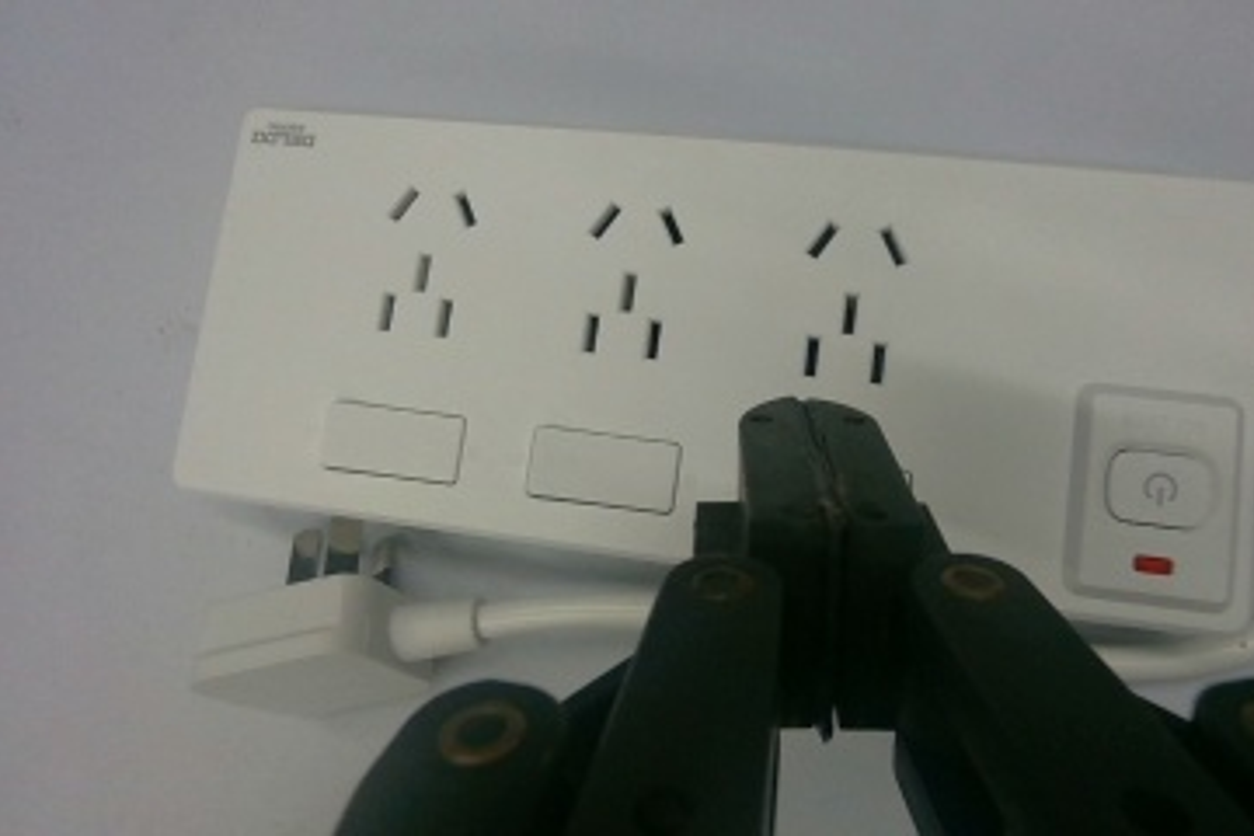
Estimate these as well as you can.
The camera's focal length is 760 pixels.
Input: What length does the main power button have?
Output: My estimate is 1.8 cm.
Input: Find the depth of the power strip.
Output: The camera is 15.4 cm from the power strip.
Input: Would you mind estimating how wide the main power button is?
Output: About 1.2 cm, judging by the image.
